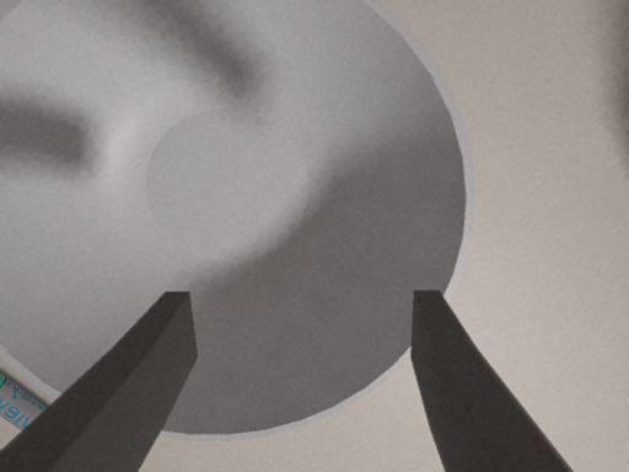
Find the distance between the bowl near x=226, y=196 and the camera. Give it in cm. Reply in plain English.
Measured from the camera, the bowl near x=226, y=196 is 18.4 cm away.

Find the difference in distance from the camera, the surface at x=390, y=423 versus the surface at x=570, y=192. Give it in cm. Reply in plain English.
The surface at x=390, y=423 sits deeper in the scene than the surface at x=570, y=192, by 3.9 cm.

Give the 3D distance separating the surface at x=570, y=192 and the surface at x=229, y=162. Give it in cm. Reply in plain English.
Taking depth into account, the surface at x=570, y=192 and the surface at x=229, y=162 are 15.0 cm apart.

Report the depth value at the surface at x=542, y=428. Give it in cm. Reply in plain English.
In this image, the depth of the surface at x=542, y=428 is roughly 26.2 cm.

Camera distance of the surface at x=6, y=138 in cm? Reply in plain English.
The surface at x=6, y=138 appears at a camera distance of 13.7 cm.

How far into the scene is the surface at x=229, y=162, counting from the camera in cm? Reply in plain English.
The scene depth at the surface at x=229, y=162 is 17.9 cm.

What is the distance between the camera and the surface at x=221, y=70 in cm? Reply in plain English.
The z-distance from the camera to the surface at x=221, y=70 is 16.2 cm.

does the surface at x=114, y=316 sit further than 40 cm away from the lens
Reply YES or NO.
NO

